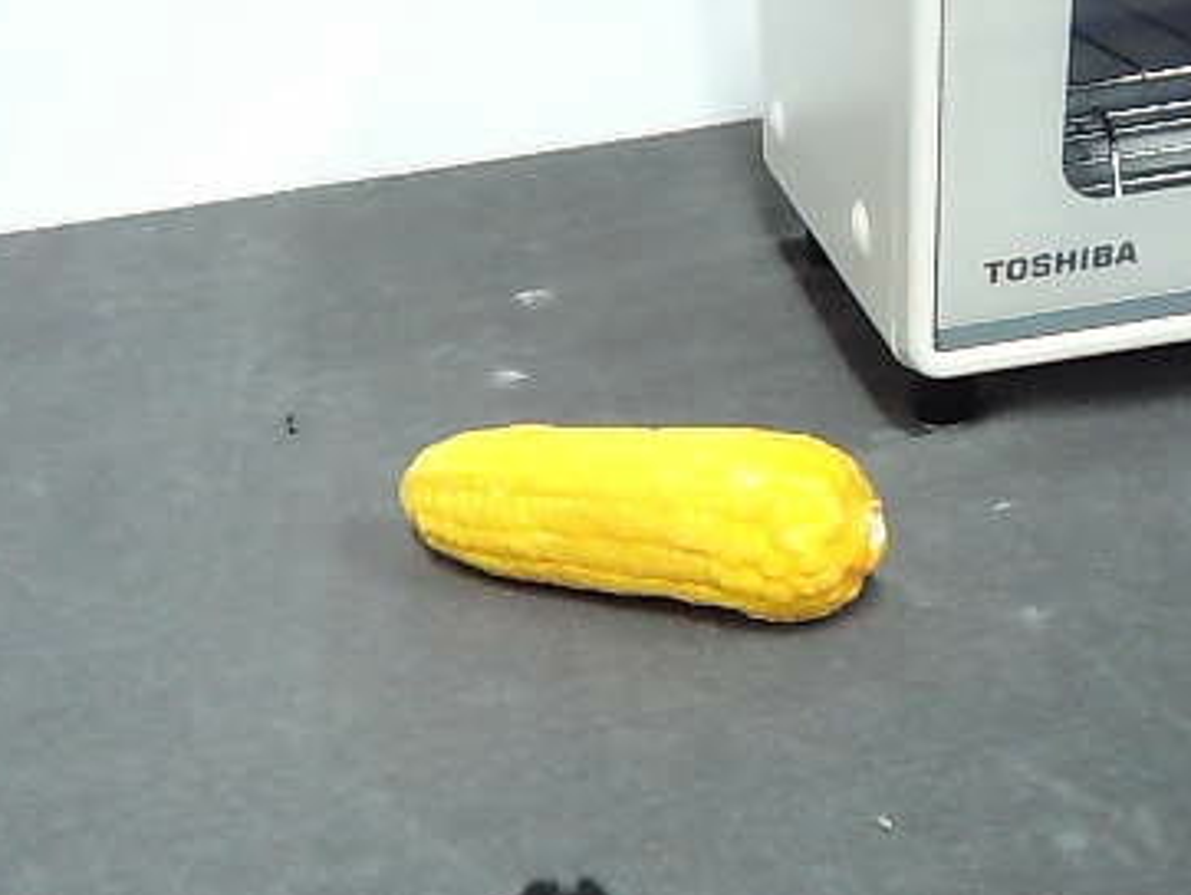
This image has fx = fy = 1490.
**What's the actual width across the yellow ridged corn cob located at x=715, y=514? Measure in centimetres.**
About 4.2 cm

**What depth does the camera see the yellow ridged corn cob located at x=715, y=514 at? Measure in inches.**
About 13.8 in

